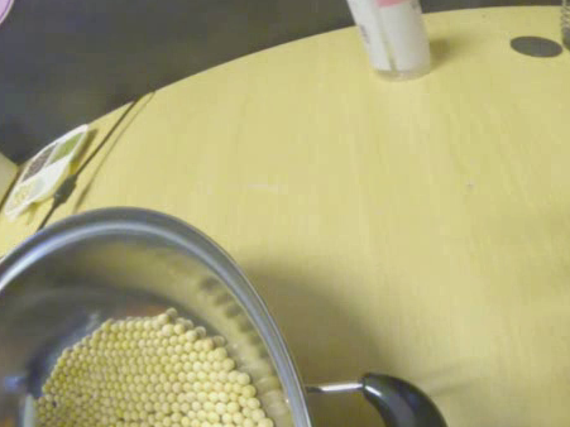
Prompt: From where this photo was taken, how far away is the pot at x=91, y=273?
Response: Around 21.0 centimetres.

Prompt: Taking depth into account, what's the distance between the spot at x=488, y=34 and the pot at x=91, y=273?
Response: approx 42.8 centimetres

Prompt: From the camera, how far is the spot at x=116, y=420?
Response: Depth: 19.0 centimetres.

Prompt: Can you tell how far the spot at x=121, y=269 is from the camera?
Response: Close to 20.7 centimetres.

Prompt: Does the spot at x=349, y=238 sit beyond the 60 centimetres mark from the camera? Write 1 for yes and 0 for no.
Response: 0

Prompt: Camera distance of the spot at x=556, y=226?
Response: The depth is 19.3 centimetres.

